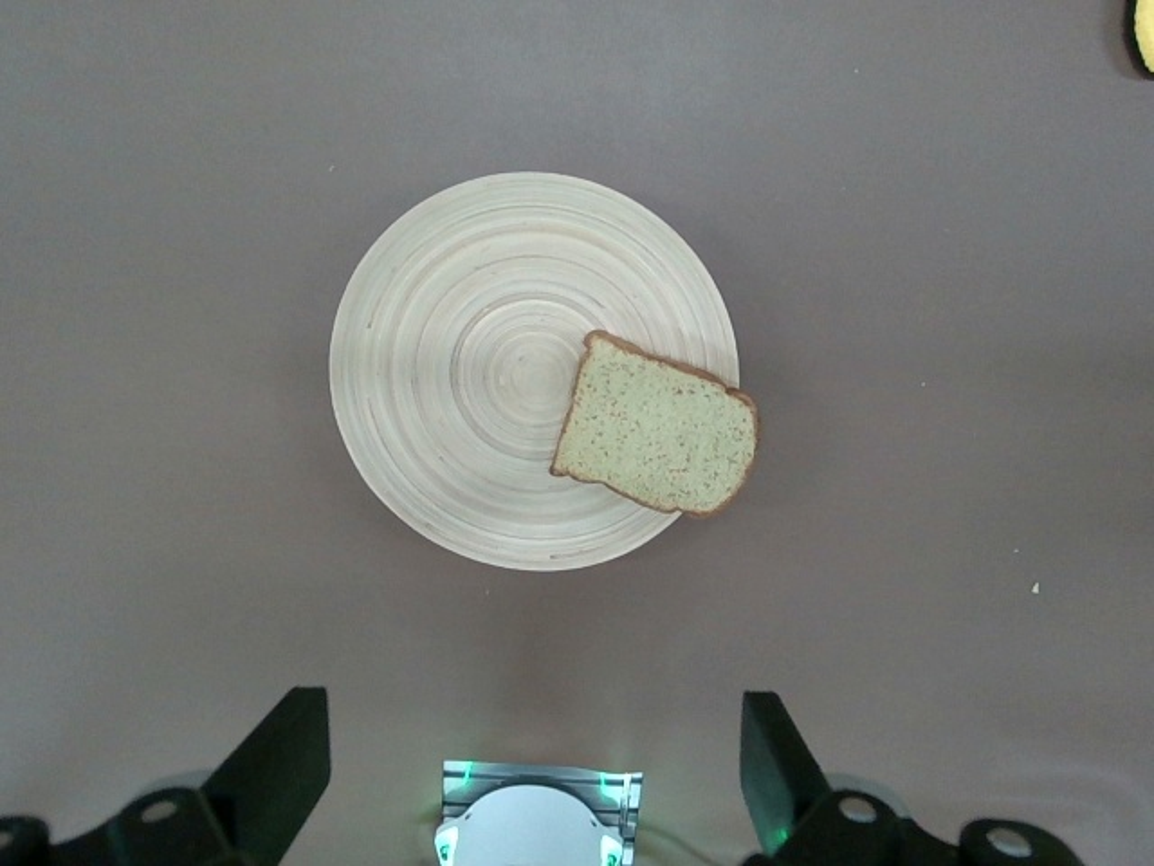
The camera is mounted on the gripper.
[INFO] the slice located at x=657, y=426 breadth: 14.0 centimeters
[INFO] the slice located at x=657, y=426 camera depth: 51.2 centimeters
